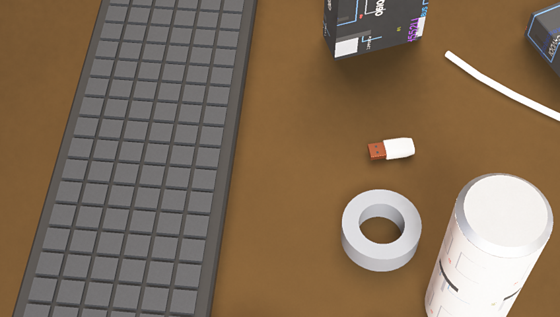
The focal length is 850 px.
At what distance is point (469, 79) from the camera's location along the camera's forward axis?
0.681 meters

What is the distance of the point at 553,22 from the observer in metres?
0.675

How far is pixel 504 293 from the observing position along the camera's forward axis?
0.492 metres

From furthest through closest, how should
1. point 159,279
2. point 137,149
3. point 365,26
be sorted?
point 365,26 > point 137,149 > point 159,279

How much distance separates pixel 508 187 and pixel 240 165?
0.230 metres

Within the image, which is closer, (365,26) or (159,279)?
(159,279)

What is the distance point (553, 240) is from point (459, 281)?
0.459ft

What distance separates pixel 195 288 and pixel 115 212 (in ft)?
0.270

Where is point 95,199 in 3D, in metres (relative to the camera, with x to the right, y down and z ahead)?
(-0.131, 0.029, 0.604)

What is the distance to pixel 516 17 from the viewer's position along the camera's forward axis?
0.716 metres

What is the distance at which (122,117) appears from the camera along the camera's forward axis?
2.111ft

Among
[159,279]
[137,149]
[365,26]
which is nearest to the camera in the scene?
[159,279]

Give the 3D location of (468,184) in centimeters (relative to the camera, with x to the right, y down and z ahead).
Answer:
(10.5, 1.5, 47.5)

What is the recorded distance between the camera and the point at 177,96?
65.4 centimetres

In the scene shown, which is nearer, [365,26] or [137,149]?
[137,149]

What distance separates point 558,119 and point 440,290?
206mm

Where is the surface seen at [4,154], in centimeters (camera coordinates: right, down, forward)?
(-20.9, -0.3, 64.6)

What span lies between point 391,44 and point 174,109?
0.616 feet

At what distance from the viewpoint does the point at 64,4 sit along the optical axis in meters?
0.730

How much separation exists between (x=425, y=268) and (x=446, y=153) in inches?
3.87

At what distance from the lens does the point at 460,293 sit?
1.654 ft

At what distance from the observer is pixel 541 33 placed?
0.681 meters
